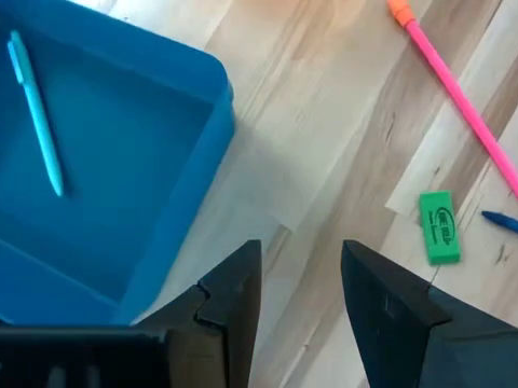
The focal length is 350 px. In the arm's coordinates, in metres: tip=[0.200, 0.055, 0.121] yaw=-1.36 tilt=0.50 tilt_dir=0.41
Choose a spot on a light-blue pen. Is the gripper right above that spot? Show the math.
Light-blue pen: at (36, 113)
Spot straight below the gripper: (313, 251)
Offset right in the image ≈ -0.211 m
Offset up in the image ≈ 0.107 m
Image right, in the arm's axes = (cos(yaw), sin(yaw)) = (cos(-1.36), sin(-1.36)) = (0.209, -0.978)
Image up, in the arm's axes = (-sin(yaw), cos(yaw)) = (0.978, 0.209)
Move = offset right × image right + offset up × image up = -0.211 × (0.209, -0.978) + 0.107 × (0.978, 0.209) = (0.061, 0.229) m
Goal = tip + move = (0.200, 0.055) + (0.061, 0.229) = (0.261, 0.284) m
Length of the move = √(0.061² + 0.229²) = 0.237 m
Lined up (within 0.02 m)? 0.237 ≥ 0.02, so no
